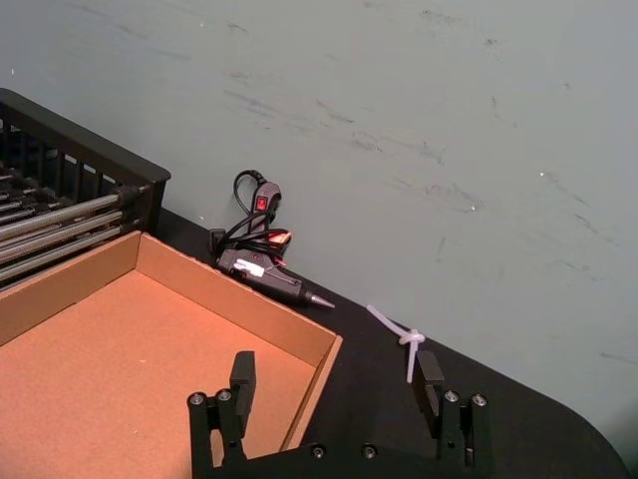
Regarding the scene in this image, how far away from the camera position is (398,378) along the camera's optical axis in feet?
1.169

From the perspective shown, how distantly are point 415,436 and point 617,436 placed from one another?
260 millimetres

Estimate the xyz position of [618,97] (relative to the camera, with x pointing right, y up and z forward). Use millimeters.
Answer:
(231, 116, 303)

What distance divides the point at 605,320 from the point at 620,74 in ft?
0.712

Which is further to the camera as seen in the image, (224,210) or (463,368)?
(224,210)

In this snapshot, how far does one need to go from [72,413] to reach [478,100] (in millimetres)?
373

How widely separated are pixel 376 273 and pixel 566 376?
0.219 metres

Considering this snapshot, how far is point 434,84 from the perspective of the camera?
33.8 centimetres

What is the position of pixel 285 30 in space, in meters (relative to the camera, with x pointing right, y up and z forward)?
(-0.034, 0.200, 0.362)

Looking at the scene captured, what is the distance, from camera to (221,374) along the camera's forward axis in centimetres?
29.1

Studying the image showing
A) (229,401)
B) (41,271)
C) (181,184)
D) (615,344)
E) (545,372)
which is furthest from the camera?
(181,184)

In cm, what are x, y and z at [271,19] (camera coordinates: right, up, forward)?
(-4.7, 21.1, 36.3)

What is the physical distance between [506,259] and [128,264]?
13.72 inches

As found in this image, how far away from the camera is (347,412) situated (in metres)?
0.303

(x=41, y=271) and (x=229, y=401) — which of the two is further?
(x=41, y=271)

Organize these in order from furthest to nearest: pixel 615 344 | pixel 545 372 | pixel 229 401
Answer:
pixel 545 372, pixel 615 344, pixel 229 401

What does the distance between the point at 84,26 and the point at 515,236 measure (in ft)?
1.660

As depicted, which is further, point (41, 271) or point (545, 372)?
point (545, 372)

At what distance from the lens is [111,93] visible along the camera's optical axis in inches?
17.60

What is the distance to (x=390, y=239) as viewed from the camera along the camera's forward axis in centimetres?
40.0

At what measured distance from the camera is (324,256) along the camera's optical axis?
1.408 feet

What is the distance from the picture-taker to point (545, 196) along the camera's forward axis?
13.52 inches

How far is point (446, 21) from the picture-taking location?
32.0 cm
